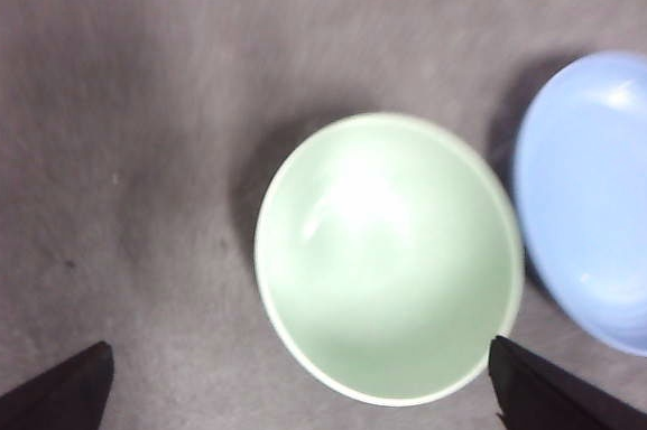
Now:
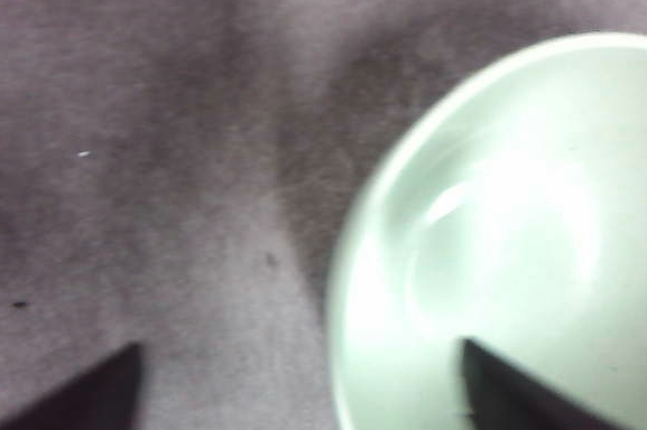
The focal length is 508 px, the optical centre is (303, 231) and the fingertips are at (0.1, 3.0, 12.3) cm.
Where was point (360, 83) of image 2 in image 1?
[273, 146]
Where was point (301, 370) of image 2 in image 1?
[242, 313]
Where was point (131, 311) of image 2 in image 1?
[138, 271]
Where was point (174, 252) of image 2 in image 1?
[165, 236]
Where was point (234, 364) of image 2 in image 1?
[201, 307]
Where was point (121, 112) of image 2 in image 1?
[137, 156]
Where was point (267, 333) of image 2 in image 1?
[221, 288]
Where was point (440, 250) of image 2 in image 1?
[321, 237]
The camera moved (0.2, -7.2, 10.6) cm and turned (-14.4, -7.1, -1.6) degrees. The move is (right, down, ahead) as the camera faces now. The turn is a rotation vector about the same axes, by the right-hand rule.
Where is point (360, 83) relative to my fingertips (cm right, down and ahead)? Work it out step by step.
In image 1: (273, 146)
Lens distortion: small
With the camera's turn undone = (273, 146) rotated by (14.4, 7.1, 1.6) degrees = (341, 6)
Disparity in y = 6 - 83 = -77 px
Pixels from centre = 6 - 231 = -225 px
Depth = (focal length * move down - pixels from centre * move ahead) / disparity = (508 * (-7.2) - (-225) * 10.6) / (-77) = (-3657.6 - (-2385)) / (-77) = -1272.6 / (-77) = 16.5 cm
Right of the camera = (x - centre x) * depth / focal length = (360 - 303) * 16.5 / 508 = 1.9 cm
Down from the camera = (y - centre y) * depth / focal length = (83 - 231) * 16.5 / 508 = -4.8 cm
From the fingertips = (right, down, depth) - fingertips = (1.9, -4.8, 16.5) - (0.1, 3.0, 12.3) = (1.8, -7.8, 4.2) cm
Would closing now pinch that exact spot? no
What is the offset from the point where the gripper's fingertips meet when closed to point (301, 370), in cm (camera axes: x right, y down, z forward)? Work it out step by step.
In image 1: (242, 313)
Lens distortion: small
With the camera's turn undone = (242, 313) rotated by (14.4, 7.1, 1.6) degrees = (305, 183)
Disparity in y = 183 - 370 = -187 px
Pixels from centre = 183 - 231 = -48 px
Depth = (focal length * move down - pixels from centre * move ahead) / disparity = (508 * (-7.2) - (-48) * 10.6) / (-187) = (-3657.6 - (-508.8)) / (-187) = -3148.8 / (-187) = 16.8 cm
Right of the camera = (x - centre x) * depth / focal length = (301 - 303) * 16.8 / 508 = -0.1 cm
Down from the camera = (y - centre y) * depth / focal length = (370 - 231) * 16.8 / 508 = 4.6 cm
From the fingertips = (right, down, depth) - fingertips = (-0.1, 4.6, 16.8) - (0.1, 3.0, 12.3) = (-0.2, 1.6, 4.5) cm
Would closing now pinch that exact spot? no
